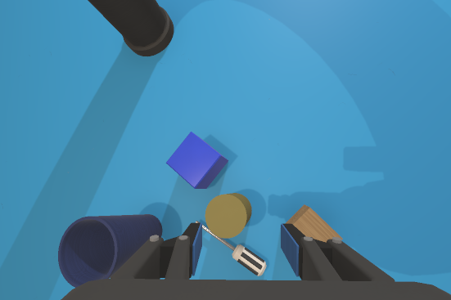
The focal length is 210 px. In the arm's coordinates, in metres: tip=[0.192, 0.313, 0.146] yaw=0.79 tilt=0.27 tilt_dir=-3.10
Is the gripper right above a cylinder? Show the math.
Cylinder: pixel (227, 214)
Spot straight below the gripper: (256, 210)
Offset right in the picture ≈ -0.027 m
Offset up in the picture ≈ 0.002 m
Picture right, in the arm's axes = (cos(yaw), sin(yaw)) = (cos(0.79), sin(0.79)) = (0.704, 0.710)
Picture up, in the arm's axes = (-sin(yaw), cos(yaw)) = (-0.710, 0.704)
Move = offset right × picture right + offset up × picture up = -0.027 × (0.704, 0.710) + 0.002 × (-0.710, 0.704) = (-0.020, -0.018) m
Goal = tip + move = (0.192, 0.313) + (-0.020, -0.018) = (0.172, 0.295) m
Distance to move = √((-0.020)² + (-0.018)²) = 0.027 m
Lined up (within 0.02 m)? 0.027 ≥ 0.02, so no
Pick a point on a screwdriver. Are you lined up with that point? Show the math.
Screwdriver: pixel (243, 256)
Spot straight below the gripper: (256, 210)
Offset right in the picture ≈ -0.016 m
Offset up in the picture ≈ -0.055 m
Picture right, in the arm's axes = (cos(yaw), sin(yaw)) = (cos(0.79), sin(0.79)) = (0.704, 0.710)
Picture up, in the arm's axes = (-sin(yaw), cos(yaw)) = (-0.710, 0.704)
Move = offset right × picture right + offset up × picture up = -0.016 × (0.704, 0.710) + (-0.055) × (-0.710, 0.704) = (0.028, -0.050) m
Goal = tip + move = (0.192, 0.313) + (0.028, -0.050) = (0.220, 0.263) m
Distance to move = √(0.028² + (-0.050)²) = 0.057 m
Lined up (within 0.02 m)? 0.057 ≥ 0.02, so no
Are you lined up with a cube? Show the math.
Cube: pixel (312, 225)
Spot straight below the gripper: (256, 210)
Offset right in the picture ≈ 0.065 m
Offset up in the picture ≈ -0.010 m
Picture right, in the arm's axes = (cos(yaw), sin(yaw)) = (cos(0.79), sin(0.79)) = (0.704, 0.710)
Picture up, in the arm's axes = (-sin(yaw), cos(yaw)) = (-0.710, 0.704)
Move = offset right × picture right + offset up × picture up = 0.065 × (0.704, 0.710) + (-0.010) × (-0.710, 0.704) = (0.053, 0.039) m
Goal = tip + move = (0.192, 0.313) + (0.053, 0.039) = (0.245, 0.352) m
Distance to move = √(0.053² + 0.039²) = 0.066 m
Lined up (within 0.02 m)? 0.066 ≥ 0.02, so no
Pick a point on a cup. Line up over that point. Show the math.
Cup: pixel (96, 245)
Spot straight below the gripper: (256, 210)
Offset right in the picture ≈ -0.191 m
Offset up in the picture ≈ -0.040 m
Picture right, in the arm's axes = (cos(yaw), sin(yaw)) = (cos(0.79), sin(0.79)) = (0.704, 0.710)
Picture up, in the arm's axes = (-sin(yaw), cos(yaw)) = (-0.710, 0.704)
Move = offset right × picture right + offset up × picture up = -0.191 × (0.704, 0.710) + (-0.040) × (-0.710, 0.704) = (-0.106, -0.164) m
Goal = tip + move = (0.192, 0.313) + (-0.106, -0.164) = (0.086, 0.149) m
Distance to move = √((-0.106)² + (-0.164)²) = 0.195 m
Lined up to begin with (within 0.02 m)? 0.195 ≥ 0.02, so no
